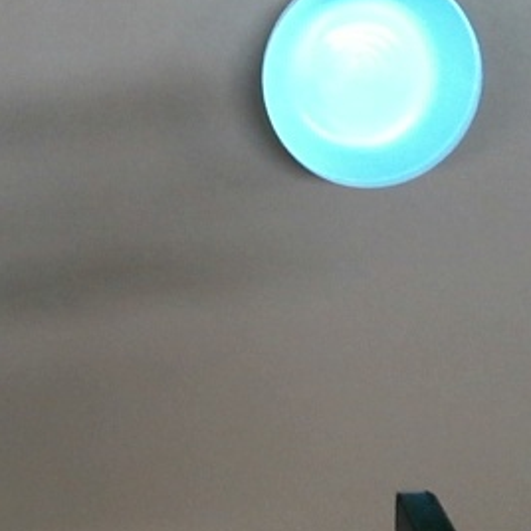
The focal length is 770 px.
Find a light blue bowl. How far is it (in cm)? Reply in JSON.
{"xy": [371, 56], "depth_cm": 45.0}
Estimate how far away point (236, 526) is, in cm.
54.2
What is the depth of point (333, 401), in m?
0.52
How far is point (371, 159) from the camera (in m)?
0.46
